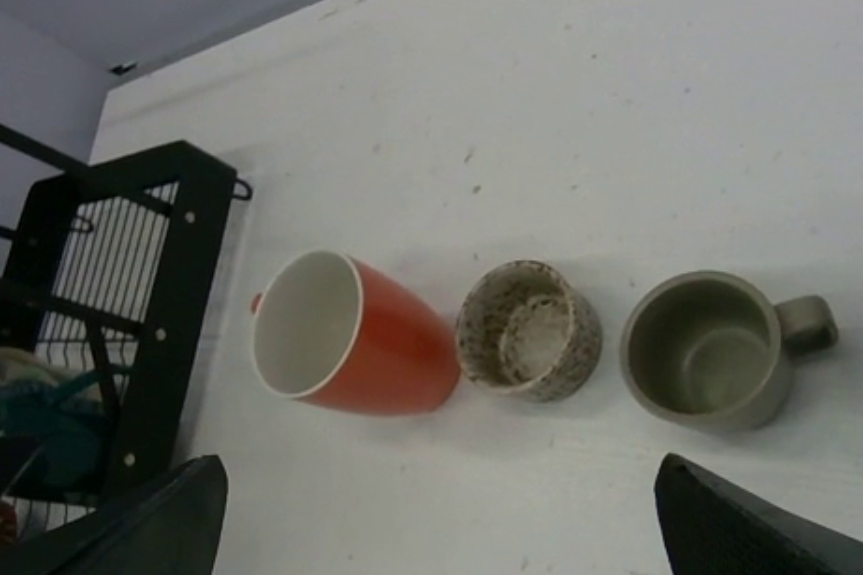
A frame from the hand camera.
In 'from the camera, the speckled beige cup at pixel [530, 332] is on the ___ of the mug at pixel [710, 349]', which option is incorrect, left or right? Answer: right
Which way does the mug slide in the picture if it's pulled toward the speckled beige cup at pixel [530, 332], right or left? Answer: left
